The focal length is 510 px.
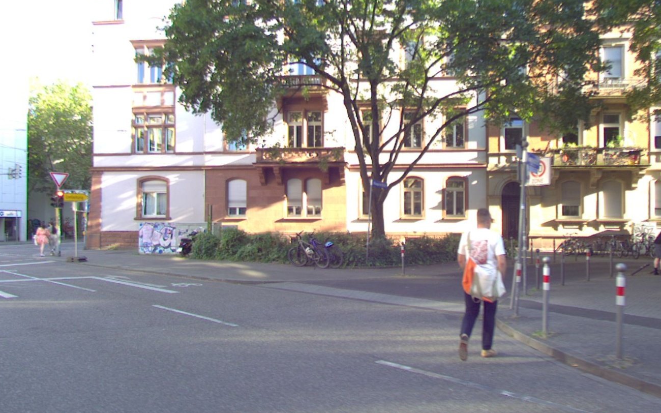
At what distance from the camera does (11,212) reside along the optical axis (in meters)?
54.4

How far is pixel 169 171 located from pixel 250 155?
5.06 meters

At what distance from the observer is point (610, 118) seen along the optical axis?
2980cm

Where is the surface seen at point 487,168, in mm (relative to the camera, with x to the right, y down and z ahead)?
(8810, -2074, 28028)

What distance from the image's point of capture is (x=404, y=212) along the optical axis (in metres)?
29.2

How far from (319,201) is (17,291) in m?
18.6

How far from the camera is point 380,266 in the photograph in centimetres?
1714

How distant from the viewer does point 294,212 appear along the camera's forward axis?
2979cm

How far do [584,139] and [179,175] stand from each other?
76.8 ft

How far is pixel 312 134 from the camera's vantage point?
3538 cm

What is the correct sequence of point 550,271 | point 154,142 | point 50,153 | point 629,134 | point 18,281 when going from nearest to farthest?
point 550,271, point 18,281, point 629,134, point 154,142, point 50,153

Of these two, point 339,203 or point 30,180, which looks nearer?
point 339,203

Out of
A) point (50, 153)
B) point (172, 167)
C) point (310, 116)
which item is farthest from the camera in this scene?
point (50, 153)

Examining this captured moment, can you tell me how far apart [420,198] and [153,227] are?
574 inches

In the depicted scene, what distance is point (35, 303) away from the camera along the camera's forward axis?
10.4 metres

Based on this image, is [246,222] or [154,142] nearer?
[246,222]

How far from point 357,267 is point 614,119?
21812 mm

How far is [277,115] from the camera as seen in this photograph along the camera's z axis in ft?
98.1

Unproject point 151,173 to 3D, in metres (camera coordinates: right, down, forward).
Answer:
(-10.65, -1.94, 31.09)

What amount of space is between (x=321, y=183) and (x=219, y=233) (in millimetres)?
8354

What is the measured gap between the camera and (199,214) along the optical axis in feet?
100

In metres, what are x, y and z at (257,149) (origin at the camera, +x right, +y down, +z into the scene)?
(-3.60, -2.75, 25.43)

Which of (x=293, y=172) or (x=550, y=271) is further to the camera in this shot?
(x=293, y=172)
